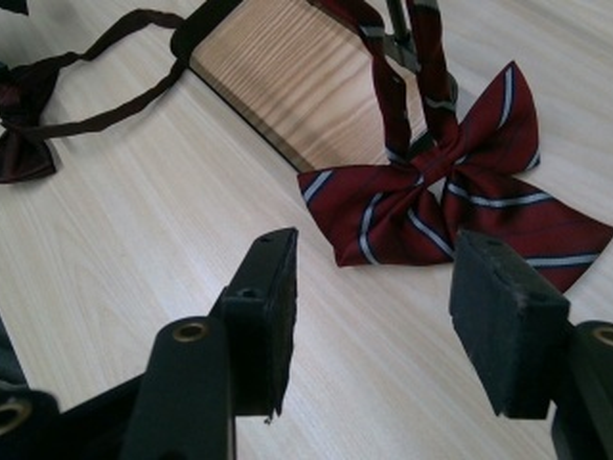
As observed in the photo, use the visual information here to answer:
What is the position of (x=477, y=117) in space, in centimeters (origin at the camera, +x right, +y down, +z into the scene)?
(8.6, -5.6, 20.2)

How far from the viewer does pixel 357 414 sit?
21.8 centimetres

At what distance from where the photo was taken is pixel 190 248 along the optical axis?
28.4cm

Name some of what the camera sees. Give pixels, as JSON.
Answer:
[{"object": "striped bow tie", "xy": [451, 196]}]

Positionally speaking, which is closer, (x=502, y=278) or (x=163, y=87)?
(x=502, y=278)

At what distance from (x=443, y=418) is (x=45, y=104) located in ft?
1.315

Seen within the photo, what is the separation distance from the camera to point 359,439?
0.701ft

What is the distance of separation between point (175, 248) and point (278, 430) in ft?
0.444

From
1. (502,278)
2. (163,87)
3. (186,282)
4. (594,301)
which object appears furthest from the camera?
(163,87)

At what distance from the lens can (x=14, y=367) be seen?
1.295 feet

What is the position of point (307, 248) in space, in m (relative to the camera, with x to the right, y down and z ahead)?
(0.001, 0.011, 0.256)

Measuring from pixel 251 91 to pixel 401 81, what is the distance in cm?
14.9

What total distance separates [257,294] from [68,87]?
1.277 feet

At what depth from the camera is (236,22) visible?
1.053 ft

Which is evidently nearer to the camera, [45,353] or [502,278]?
[502,278]

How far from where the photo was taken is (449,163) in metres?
0.207

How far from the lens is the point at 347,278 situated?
24.2cm

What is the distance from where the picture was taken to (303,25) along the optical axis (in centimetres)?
29.8
